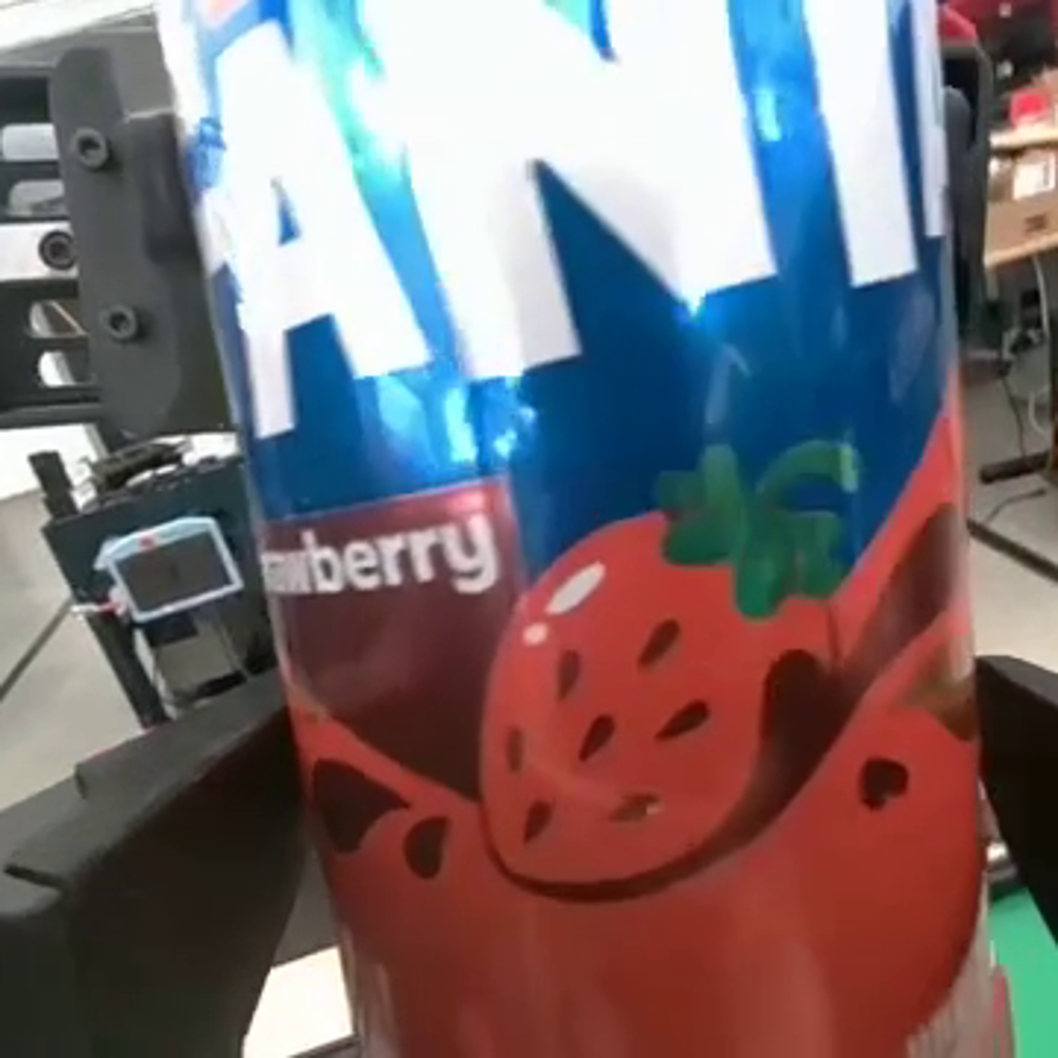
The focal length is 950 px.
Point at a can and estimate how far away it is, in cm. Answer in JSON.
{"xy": [612, 589], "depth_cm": 7.0}
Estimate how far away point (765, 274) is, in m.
0.069
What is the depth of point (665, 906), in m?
0.073
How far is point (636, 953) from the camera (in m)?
0.073
